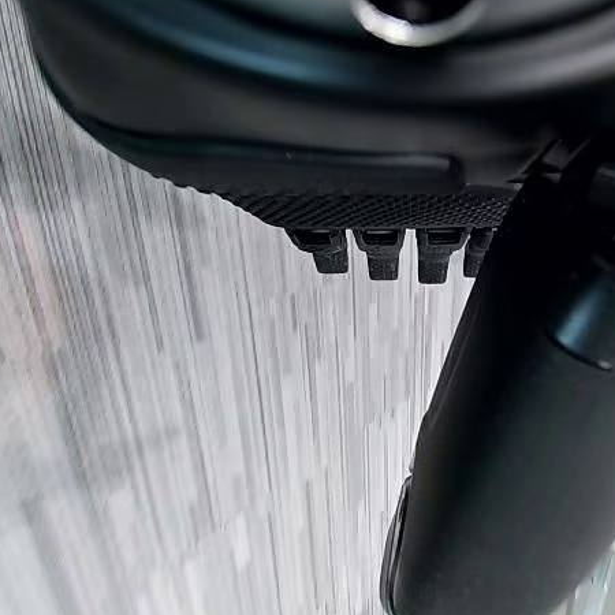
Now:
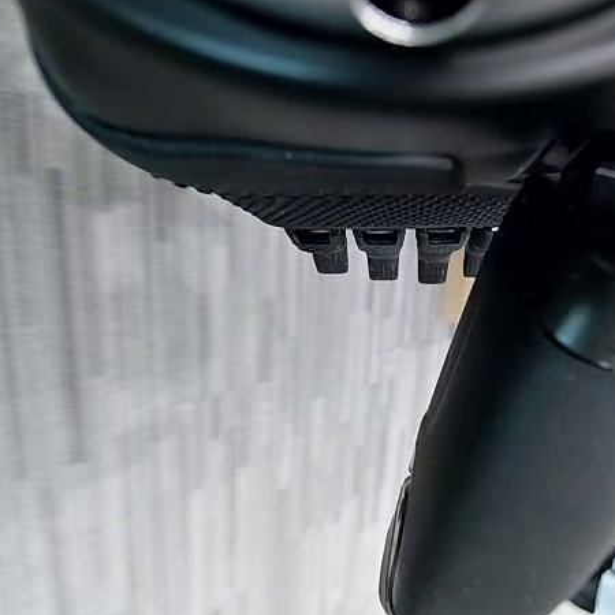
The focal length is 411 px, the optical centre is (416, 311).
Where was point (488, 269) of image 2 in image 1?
on the gripper
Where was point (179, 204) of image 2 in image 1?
hidden
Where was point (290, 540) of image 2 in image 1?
[361, 432]
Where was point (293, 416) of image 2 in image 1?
[357, 321]
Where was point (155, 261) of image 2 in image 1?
hidden
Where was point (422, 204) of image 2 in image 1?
on the gripper
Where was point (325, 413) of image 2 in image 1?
[383, 322]
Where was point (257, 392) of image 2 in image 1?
[328, 297]
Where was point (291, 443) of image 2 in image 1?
[357, 346]
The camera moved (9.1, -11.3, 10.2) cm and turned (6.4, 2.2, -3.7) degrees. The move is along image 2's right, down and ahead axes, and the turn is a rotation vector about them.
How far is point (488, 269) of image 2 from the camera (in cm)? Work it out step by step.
Same point in image 1: it moves with the camera, so can't triangulate
Depth by eye ≈ 6.7 cm
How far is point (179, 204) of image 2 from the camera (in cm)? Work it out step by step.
Same point in image 1: hidden, so can't triangulate
Depth by eye ≈ 68.3 cm
